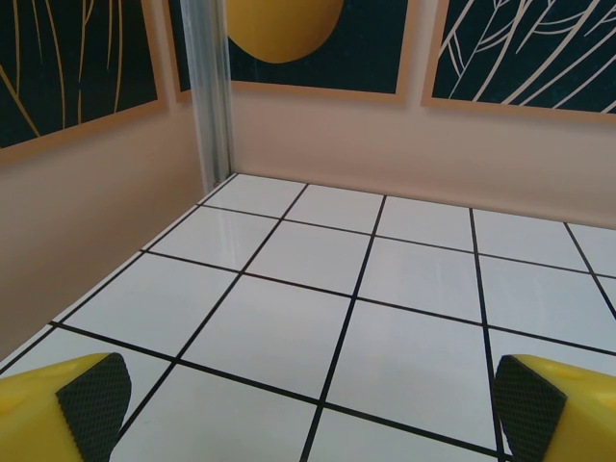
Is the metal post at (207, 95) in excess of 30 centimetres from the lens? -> yes
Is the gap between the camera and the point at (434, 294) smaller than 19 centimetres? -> no
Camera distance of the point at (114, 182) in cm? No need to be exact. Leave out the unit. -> 38
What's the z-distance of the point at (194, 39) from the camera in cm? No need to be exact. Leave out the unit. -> 46
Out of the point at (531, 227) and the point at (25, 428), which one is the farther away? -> point at (531, 227)
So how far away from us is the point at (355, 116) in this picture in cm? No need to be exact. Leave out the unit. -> 48
